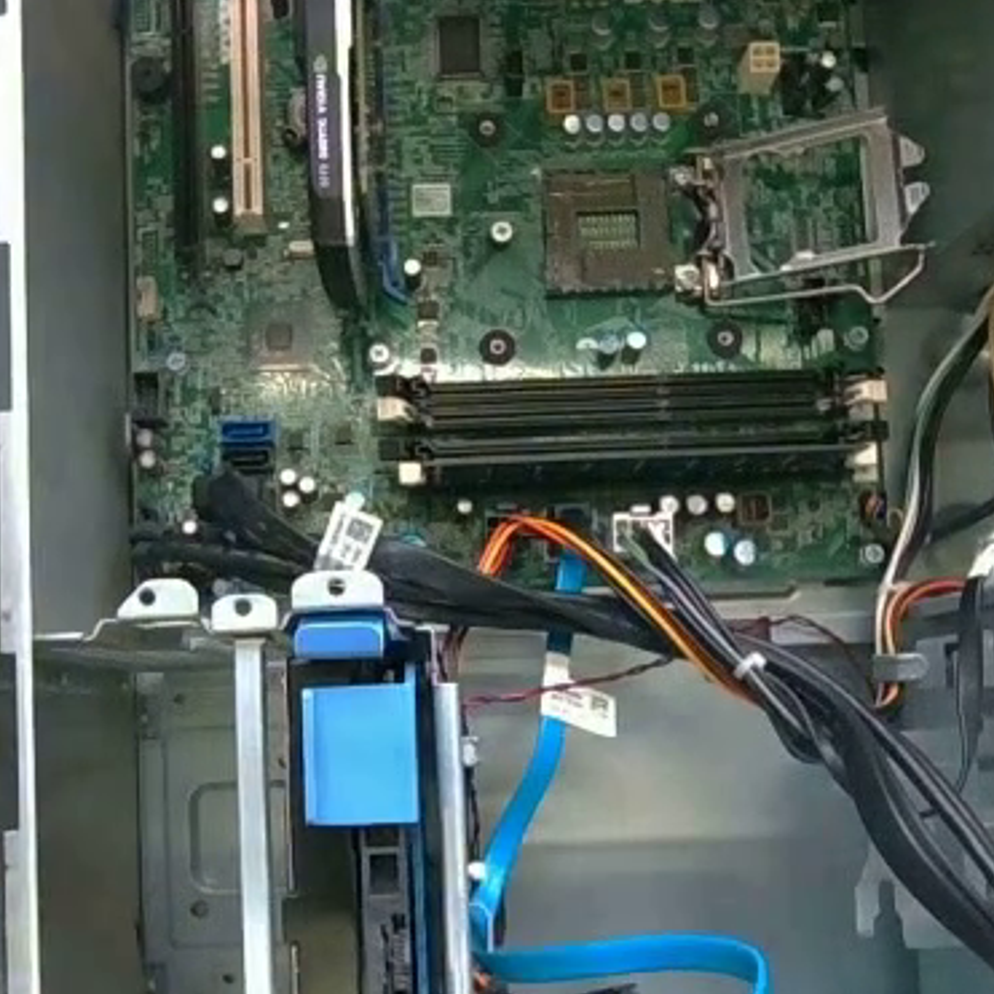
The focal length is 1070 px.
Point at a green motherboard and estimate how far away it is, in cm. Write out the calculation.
Position in the image: (518, 336)
Endpoints: (135, 288), (829, 288)
Size in the image = 829 − 135 = 694 px
Real size ≈ 22.4 cm
Distance = focal length × real size / size in the image = 1070 × 22.4 / 694 = 34.5 cm
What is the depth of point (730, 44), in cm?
35.3
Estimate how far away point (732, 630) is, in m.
0.293
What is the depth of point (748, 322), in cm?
34.8
